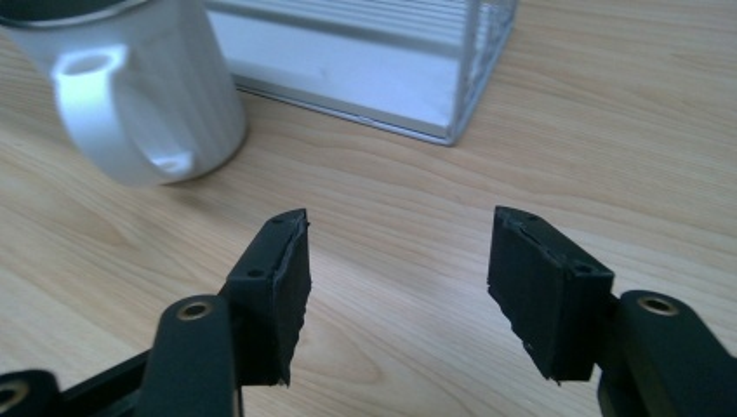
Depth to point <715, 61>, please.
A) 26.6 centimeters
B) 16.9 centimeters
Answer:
A
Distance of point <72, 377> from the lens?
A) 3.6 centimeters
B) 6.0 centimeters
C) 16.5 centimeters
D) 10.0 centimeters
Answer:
C
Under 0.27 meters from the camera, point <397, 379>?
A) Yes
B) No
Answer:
A
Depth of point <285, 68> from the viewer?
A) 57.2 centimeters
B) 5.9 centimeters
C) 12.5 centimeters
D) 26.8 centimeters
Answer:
D
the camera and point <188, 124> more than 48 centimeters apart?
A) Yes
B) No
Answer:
B
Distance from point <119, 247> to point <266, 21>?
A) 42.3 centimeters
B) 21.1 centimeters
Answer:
B
